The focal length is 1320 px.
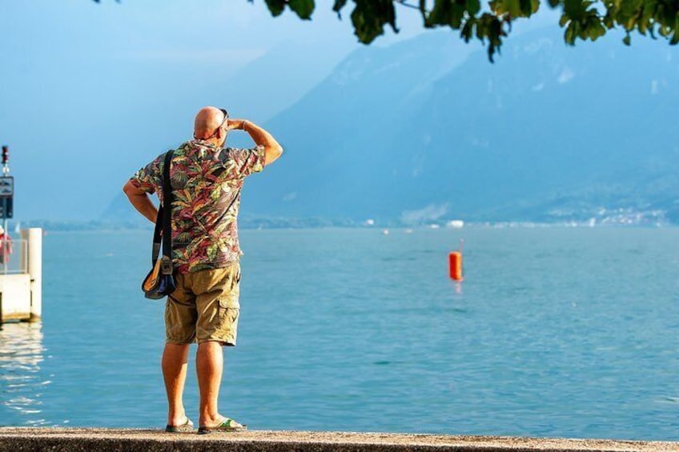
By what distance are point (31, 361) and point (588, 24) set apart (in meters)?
19.6

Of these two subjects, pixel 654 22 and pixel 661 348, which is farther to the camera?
pixel 661 348

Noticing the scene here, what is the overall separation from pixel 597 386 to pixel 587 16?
49.6ft

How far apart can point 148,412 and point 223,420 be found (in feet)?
35.4

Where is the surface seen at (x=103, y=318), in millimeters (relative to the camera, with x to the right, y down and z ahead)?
(-7392, 2912, 41312)

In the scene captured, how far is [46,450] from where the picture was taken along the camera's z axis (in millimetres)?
6328

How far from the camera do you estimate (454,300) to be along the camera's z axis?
50.2m

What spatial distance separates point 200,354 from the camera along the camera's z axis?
707cm

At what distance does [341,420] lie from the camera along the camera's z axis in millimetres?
17172

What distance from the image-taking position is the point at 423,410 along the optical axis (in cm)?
1798

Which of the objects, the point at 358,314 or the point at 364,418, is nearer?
the point at 364,418

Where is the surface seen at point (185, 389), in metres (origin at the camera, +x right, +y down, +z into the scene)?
(-2.32, 2.46, 19.84)

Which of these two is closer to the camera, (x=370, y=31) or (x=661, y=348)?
(x=370, y=31)

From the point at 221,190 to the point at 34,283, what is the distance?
77.0ft

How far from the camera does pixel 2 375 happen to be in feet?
71.0

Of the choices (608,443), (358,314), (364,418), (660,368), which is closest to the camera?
(608,443)

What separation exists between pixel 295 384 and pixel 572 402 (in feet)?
17.2

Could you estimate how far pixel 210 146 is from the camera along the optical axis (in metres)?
7.09

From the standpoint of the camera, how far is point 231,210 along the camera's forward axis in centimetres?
714

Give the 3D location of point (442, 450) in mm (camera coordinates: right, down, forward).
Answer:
(478, 1044, 6117)

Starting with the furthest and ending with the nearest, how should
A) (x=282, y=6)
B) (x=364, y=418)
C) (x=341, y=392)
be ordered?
(x=341, y=392) → (x=364, y=418) → (x=282, y=6)

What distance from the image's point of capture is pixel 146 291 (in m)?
7.07

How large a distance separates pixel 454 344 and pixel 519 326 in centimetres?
668
